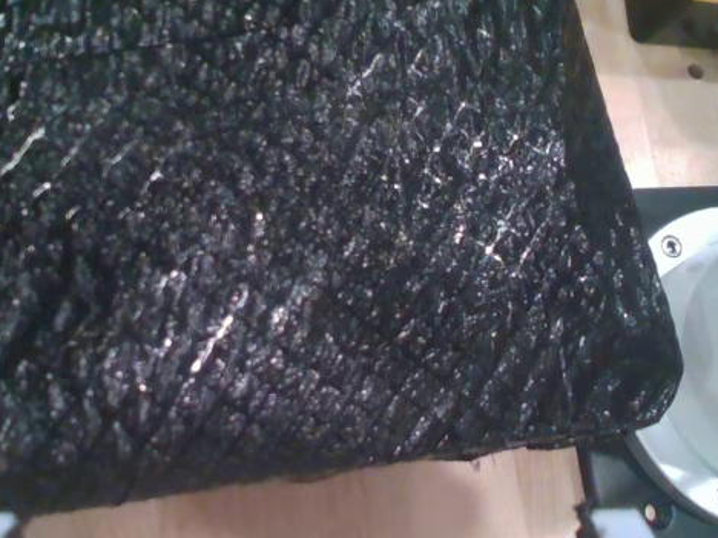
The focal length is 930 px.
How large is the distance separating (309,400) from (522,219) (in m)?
0.08

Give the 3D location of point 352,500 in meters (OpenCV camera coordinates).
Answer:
(-0.002, 0.078, 0.313)

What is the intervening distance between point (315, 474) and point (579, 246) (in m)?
0.09

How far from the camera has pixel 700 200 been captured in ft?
1.26

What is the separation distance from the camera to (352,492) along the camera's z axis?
31.4 cm

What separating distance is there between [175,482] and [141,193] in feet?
0.22

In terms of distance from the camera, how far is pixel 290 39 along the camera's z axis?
0.25 m

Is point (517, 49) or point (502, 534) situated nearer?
point (517, 49)

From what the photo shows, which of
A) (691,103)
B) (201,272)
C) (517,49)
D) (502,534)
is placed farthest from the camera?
(691,103)

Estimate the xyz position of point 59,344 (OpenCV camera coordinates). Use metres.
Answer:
(-0.066, 0.017, 0.203)

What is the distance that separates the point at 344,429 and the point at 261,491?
0.09 m

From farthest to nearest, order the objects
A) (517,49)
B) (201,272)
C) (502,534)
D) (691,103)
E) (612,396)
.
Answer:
(691,103)
(502,534)
(517,49)
(612,396)
(201,272)

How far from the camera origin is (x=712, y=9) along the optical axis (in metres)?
0.38

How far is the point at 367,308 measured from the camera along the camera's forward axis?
22.8 centimetres

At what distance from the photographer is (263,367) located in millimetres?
216

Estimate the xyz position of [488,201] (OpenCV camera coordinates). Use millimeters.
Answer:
(34, -18, 248)

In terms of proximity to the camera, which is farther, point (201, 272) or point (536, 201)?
point (536, 201)

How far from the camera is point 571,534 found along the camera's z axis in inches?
13.24

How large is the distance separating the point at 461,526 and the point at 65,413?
0.17 metres

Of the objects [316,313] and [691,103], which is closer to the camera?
[316,313]

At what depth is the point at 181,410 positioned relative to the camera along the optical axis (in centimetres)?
20.8

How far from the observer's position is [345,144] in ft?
0.79
